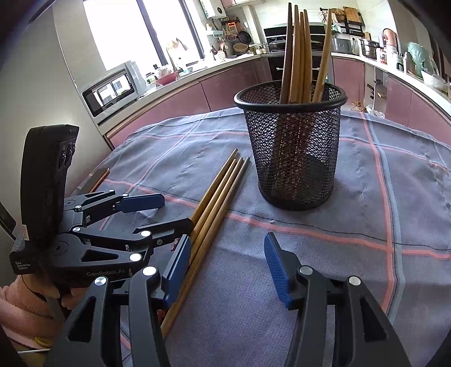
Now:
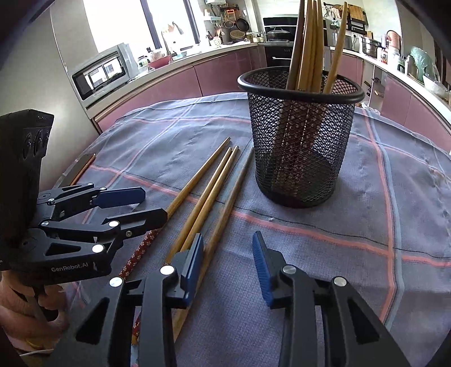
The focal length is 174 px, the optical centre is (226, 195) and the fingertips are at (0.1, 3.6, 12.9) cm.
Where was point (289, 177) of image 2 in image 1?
[286, 181]
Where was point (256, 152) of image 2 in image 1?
[257, 161]
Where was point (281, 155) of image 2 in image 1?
[279, 162]
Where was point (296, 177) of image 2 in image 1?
[292, 181]
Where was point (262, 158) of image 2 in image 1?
[262, 166]
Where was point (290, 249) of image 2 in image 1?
[289, 247]
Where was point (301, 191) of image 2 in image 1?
[298, 194]
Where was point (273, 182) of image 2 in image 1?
[272, 188]
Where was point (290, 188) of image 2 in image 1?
[288, 192]
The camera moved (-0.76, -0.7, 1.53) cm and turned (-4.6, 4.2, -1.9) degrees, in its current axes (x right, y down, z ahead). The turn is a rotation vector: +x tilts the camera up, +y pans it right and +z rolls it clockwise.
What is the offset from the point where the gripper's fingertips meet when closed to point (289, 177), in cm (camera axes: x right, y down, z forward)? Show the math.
Same point in image 1: (286, 181)
Lens distortion: small
Corrected for the turn = (286, 181) rotated by (4.6, -4.2, 1.9) degrees = (273, 169)
Disparity in x = 273 − 289 = -16 px
Pixels from centre = 273 − 226 = 47 px
Depth = (focal length × move right − pixels from centre × move ahead) / disparity = (174 × (-0.76) − 47 × 1.53) / (-16) = (-132.24 − 71.91) / (-16) = -204.15 / (-16) = 12.8 cm
Right of the camera ≈ 4.9 cm
Down from the camera ≈ -1.4 cm
Offset = (right, down, depth) − fingertips = (4.9, -1.4, 12.8) − (0.1, 3.6, 12.9) = (4.8, -5.0, -0.1) cm
Would the fingertips close on that exact spot? no
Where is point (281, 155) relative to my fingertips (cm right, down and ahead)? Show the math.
Same point in image 1: (279, 162)
Lens distortion: too large to triangulate
Estimated depth ≈ 11.0 cm
Right of the camera ≈ 3.7 cm
Down from the camera ≈ -2.7 cm
Offset = (right, down, depth) − fingertips = (3.7, -2.7, 11.0) − (0.1, 3.6, 12.9) = (3.6, -6.3, -1.9) cm
Would the fingertips close on that exact spot? no
